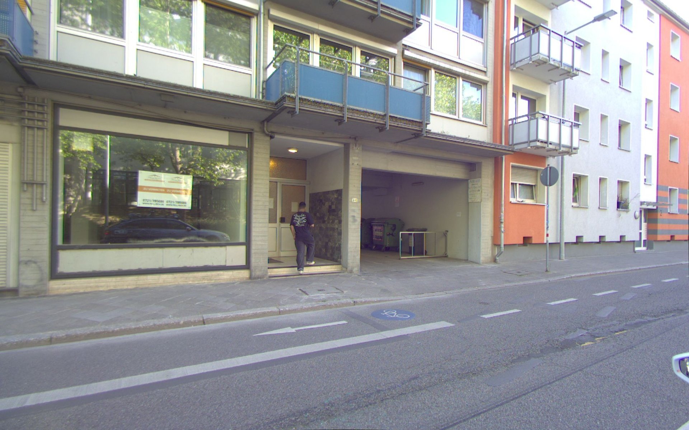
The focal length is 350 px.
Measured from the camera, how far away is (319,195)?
37.0 feet

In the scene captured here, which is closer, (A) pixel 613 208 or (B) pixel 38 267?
(B) pixel 38 267

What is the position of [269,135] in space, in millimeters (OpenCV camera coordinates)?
(-1864, -1888, 8490)

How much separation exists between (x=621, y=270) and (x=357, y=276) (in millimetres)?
9130

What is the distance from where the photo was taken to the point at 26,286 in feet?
20.3

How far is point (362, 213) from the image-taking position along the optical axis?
18731mm

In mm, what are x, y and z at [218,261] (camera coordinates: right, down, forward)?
(-2863, 948, 7882)

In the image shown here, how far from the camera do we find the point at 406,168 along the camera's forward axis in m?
11.2

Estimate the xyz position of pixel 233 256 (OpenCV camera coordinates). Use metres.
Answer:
(-2.60, 0.86, 8.07)

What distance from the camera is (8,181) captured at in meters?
6.10

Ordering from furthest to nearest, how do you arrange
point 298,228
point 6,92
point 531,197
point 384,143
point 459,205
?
point 531,197, point 459,205, point 384,143, point 298,228, point 6,92

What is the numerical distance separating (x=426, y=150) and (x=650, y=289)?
6380 millimetres

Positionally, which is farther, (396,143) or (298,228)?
(396,143)

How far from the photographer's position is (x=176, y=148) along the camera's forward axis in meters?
8.28

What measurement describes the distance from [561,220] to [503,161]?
4.28 m

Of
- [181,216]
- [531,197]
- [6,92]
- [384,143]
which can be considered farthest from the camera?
[181,216]

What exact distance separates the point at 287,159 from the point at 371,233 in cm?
613

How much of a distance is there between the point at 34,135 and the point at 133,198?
1.81 meters

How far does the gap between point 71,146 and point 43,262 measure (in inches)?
84.6

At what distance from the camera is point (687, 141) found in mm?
21190

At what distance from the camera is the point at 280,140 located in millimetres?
9235

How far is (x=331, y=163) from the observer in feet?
33.4

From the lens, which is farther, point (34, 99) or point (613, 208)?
point (613, 208)
